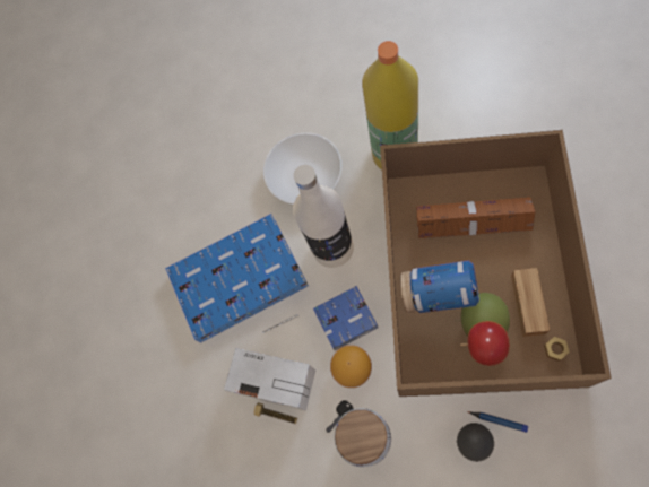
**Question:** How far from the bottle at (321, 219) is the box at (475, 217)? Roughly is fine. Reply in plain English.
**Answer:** Approximately 0.29 m.

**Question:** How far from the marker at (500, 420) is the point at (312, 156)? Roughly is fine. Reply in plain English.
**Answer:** Approximately 0.57 m.

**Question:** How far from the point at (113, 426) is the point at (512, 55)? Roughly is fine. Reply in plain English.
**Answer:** Approximately 1.01 m.

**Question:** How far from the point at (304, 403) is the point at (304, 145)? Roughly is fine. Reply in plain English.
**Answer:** Approximately 0.48 m.

